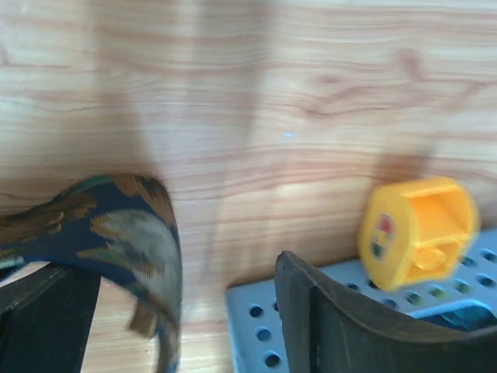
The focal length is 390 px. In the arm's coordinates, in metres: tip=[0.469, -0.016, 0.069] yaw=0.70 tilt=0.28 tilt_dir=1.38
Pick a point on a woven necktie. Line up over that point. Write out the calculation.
Woven necktie: at (102, 230)
Spot straight below the gripper: (167, 184)
Gap right in the image ≈ -0.030 m
Gap up in the image ≈ 0.010 m (measured in the arm's xy plane; from this camera angle, the point appears below the landing spot)
Image right, in the arm's axes = (cos(yaw), sin(yaw)) = (cos(0.70), sin(0.70)) = (0.765, 0.644)
Image up, in the arm's axes = (-sin(yaw), cos(yaw)) = (-0.644, 0.765)
Move = gap right * image right + gap up * image up = -0.030 * (0.765, 0.644) + 0.010 * (-0.644, 0.765) = (-0.029, -0.012) m
Target = tip + move = (0.469, -0.016) + (-0.029, -0.012) = (0.440, -0.028) m
Distance to move = sqrt((-0.029)^2 + (-0.012)^2) = 0.031 m
Lined up before the move (within 0.02 m)? 0.031 >= 0.02, so no
